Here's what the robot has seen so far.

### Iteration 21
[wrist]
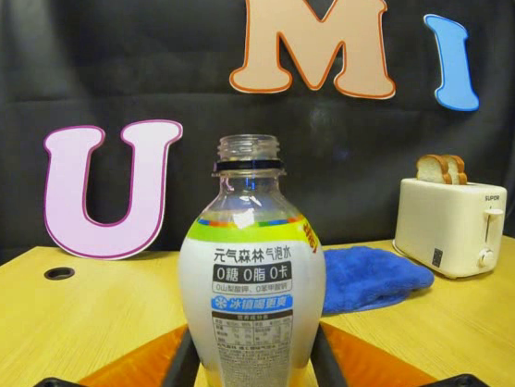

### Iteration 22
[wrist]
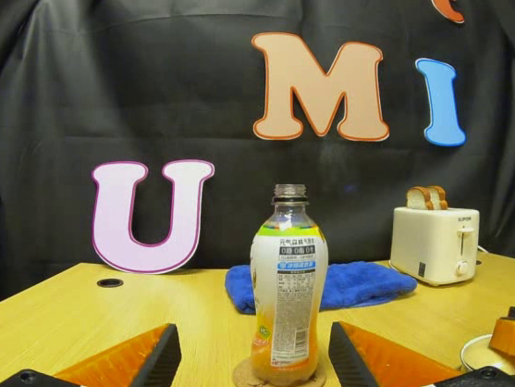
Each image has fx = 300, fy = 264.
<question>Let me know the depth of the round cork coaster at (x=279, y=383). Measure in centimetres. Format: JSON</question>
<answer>{"estimate_cm": 20.9}</answer>
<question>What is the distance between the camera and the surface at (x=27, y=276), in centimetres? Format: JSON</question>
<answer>{"estimate_cm": 54.0}</answer>
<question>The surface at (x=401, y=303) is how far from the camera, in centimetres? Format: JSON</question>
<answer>{"estimate_cm": 40.2}</answer>
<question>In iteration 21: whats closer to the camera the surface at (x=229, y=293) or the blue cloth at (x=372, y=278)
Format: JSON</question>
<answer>{"estimate": "surface at (x=229, y=293)"}</answer>
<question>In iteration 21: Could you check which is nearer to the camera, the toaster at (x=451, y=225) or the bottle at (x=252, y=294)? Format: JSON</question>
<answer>{"estimate": "bottle"}</answer>
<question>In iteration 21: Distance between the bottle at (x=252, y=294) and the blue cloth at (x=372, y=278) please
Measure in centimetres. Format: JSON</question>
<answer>{"estimate_cm": 29.7}</answer>
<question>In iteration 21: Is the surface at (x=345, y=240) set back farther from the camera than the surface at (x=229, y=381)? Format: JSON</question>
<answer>{"estimate": true}</answer>
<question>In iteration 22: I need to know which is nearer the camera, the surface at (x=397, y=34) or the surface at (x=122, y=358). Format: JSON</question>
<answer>{"estimate": "surface at (x=122, y=358)"}</answer>
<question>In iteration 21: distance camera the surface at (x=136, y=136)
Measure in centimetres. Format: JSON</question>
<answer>{"estimate_cm": 50.3}</answer>
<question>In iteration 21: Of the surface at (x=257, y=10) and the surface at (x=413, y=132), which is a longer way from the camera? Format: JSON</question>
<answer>{"estimate": "surface at (x=413, y=132)"}</answer>
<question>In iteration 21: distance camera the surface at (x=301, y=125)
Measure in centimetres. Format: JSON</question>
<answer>{"estimate_cm": 55.3}</answer>
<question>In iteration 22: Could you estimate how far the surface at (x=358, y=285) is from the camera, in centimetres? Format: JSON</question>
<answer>{"estimate_cm": 44.0}</answer>
